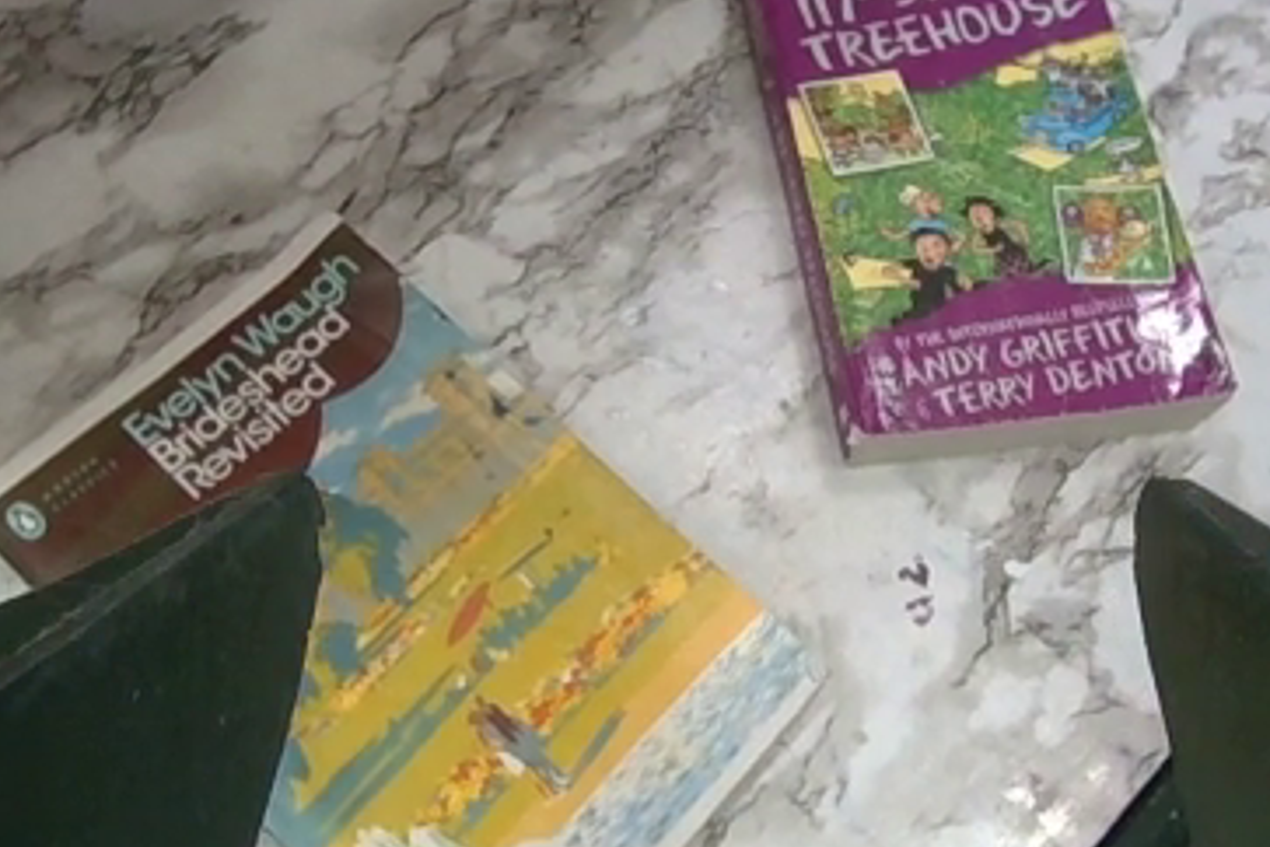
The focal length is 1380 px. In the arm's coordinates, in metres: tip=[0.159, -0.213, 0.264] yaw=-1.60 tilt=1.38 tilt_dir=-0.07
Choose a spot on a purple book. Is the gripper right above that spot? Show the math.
Purple book: at (1005, 292)
Where the gripper would land: (557, 842)
Offset right in the picture ≈ 0.133 m
Offset up in the picture ≈ 0.177 m
Picture right, in the arm's axes = (cos(yaw), sin(yaw)) = (cos(-1.60), sin(-1.60)) = (-0.029, -1.000)
Picture up, in the arm's axes = (-sin(yaw), cos(yaw)) = (1.000, -0.029)
Move = offset right · picture right + offset up · picture up = 0.133 · (-0.029, -1.000) + 0.177 · (1.000, -0.029) = (0.173, -0.138) m
New position = tip + move = (0.159, -0.213) + (0.173, -0.138) = (0.332, -0.351) m
Distance to move = √(0.173² + (-0.138)²) = 0.221 m
Lined up (within 0.02 m)? 0.221 ≥ 0.02, so no
